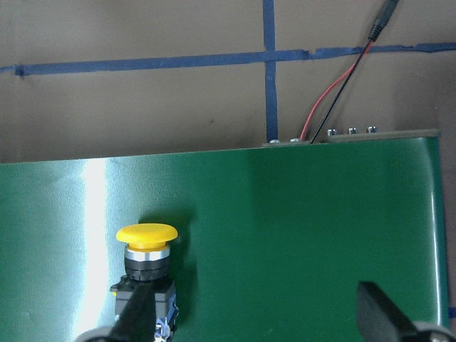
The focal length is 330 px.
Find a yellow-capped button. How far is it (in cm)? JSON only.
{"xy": [143, 236], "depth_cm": 22.5}
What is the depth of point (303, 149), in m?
0.23
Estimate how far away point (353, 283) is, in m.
0.23
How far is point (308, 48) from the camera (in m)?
0.30
